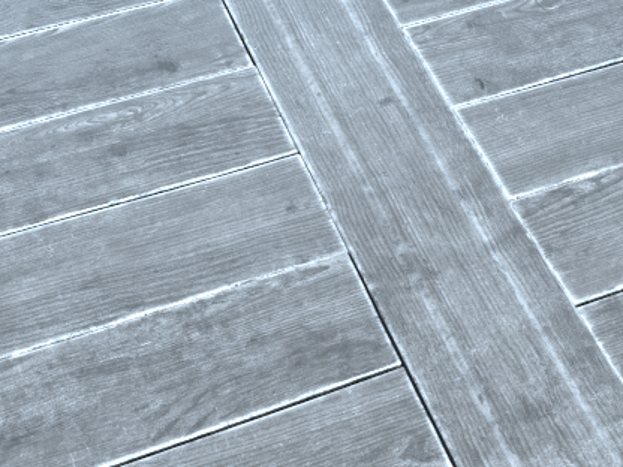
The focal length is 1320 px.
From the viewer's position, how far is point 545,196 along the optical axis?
1.58m

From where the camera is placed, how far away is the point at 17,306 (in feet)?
4.95

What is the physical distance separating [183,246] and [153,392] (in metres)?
0.20

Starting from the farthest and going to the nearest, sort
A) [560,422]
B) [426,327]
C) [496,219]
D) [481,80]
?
[481,80]
[496,219]
[426,327]
[560,422]

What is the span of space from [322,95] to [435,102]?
0.48ft

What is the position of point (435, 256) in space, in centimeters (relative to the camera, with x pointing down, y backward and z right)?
(3, -152, 14)

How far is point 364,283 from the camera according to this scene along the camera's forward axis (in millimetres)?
1515

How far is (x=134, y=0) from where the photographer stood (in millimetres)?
1850

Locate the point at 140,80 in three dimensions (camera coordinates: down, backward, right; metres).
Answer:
(-0.20, -1.74, -0.22)

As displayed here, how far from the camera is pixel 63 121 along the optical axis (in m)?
1.70

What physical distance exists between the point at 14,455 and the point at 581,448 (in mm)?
575

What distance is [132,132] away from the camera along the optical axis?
1.68 m

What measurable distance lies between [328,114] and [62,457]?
551mm

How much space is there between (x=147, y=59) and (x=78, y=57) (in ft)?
0.29

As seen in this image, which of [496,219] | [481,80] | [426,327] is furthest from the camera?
[481,80]

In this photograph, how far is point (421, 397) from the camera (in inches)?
55.5

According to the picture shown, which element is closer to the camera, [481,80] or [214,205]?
[214,205]

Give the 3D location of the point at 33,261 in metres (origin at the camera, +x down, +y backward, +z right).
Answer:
(0.03, -1.55, -0.31)

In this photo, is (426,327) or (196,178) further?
(196,178)

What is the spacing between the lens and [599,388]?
55.0 inches

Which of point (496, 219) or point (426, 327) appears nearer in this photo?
point (426, 327)

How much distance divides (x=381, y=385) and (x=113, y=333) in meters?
0.30

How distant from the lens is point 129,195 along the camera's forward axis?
161 centimetres
